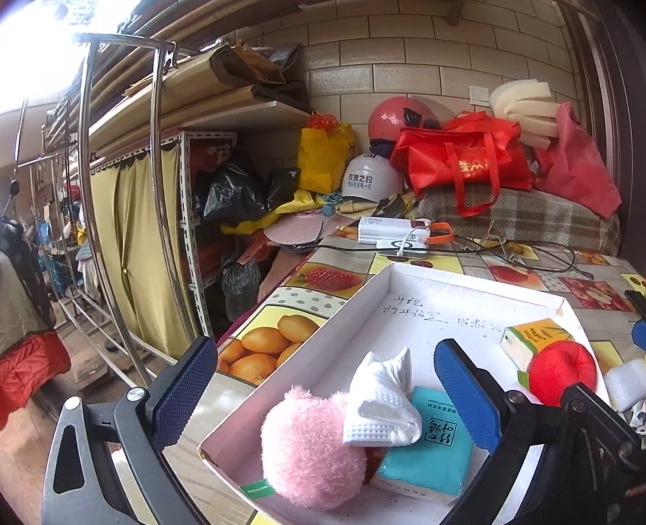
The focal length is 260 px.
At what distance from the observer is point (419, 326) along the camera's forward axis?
26.1 cm

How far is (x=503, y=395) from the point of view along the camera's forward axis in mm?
61

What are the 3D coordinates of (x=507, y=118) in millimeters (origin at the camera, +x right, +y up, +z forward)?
(564, 448, 564)

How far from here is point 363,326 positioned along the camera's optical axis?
26.6 centimetres

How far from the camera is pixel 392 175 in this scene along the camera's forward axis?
2.556ft

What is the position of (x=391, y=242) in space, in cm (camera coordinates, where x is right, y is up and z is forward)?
(13.0, 3.8, 48.5)

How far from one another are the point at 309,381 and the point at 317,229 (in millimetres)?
599

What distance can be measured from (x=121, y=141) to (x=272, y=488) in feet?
3.880

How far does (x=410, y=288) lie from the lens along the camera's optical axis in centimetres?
32.3

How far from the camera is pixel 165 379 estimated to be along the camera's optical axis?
0.072m

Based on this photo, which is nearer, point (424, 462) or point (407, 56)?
point (424, 462)

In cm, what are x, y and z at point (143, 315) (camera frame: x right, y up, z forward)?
(-90.5, -25.9, 107.4)

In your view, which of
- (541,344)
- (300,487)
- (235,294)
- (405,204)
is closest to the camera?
(300,487)

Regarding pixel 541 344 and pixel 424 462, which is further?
pixel 541 344

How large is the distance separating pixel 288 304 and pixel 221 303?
0.828m

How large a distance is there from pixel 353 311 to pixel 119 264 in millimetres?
1322

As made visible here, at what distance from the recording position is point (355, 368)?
0.685 ft

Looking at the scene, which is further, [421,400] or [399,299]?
[399,299]

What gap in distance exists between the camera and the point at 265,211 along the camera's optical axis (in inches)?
33.28

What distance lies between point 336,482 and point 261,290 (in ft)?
2.704

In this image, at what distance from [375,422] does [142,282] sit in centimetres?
124.0

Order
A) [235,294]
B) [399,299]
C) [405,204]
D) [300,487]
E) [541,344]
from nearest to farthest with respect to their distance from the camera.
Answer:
[300,487] < [541,344] < [399,299] < [405,204] < [235,294]

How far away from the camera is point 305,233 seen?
773 millimetres
